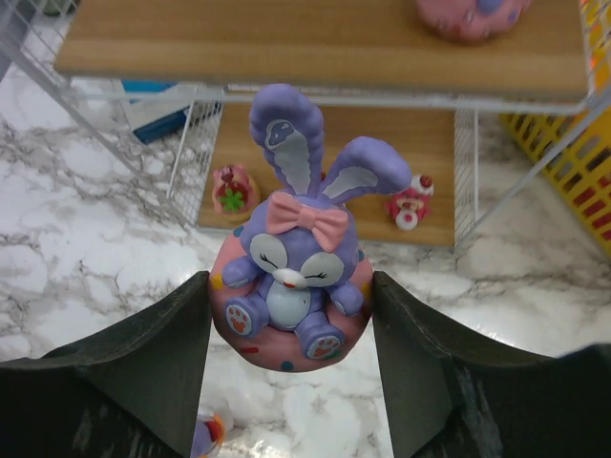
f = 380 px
purple bunny toy in view: Yep
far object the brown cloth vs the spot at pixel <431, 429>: Not visible
d(the spot at pixel <60, 127>, the spot at pixel <558, 61>): 58 centimeters
